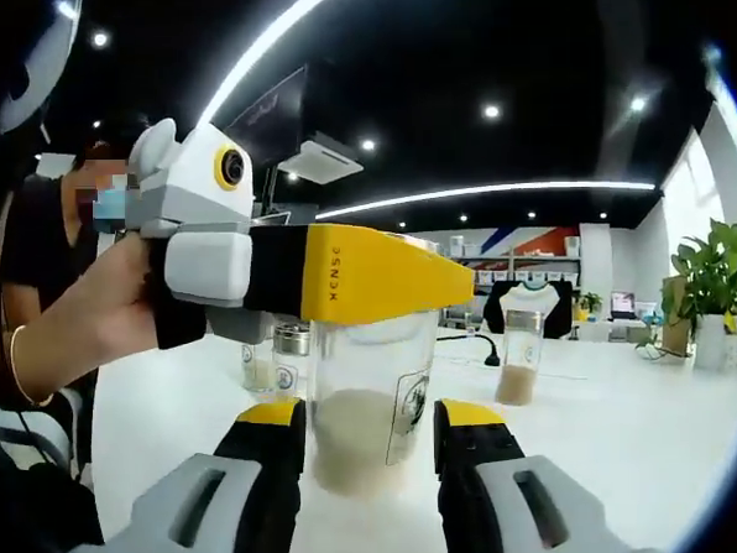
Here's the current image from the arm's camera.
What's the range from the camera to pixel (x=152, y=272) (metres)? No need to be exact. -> Looks like 0.10 m.
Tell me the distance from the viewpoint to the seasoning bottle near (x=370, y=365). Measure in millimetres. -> I'd say 87 mm.
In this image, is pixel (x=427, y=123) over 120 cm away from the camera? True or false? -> true
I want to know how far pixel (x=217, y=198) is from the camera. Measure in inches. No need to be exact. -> Somewhere near 5 in.
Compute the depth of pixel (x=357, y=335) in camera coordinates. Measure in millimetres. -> 85 mm, roughly.
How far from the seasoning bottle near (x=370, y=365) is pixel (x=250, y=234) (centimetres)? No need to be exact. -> I'd say 6 cm.
